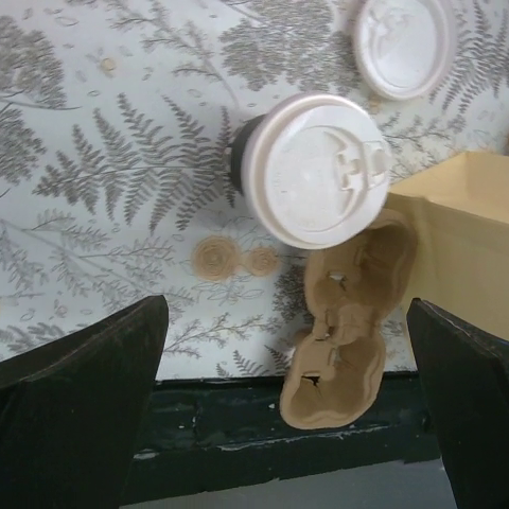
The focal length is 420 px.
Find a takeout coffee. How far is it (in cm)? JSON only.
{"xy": [311, 171], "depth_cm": 23.0}
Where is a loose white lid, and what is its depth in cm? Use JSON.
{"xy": [401, 44], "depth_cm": 34.0}
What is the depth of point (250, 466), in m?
0.430
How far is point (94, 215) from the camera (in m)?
0.299
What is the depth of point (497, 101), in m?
0.412
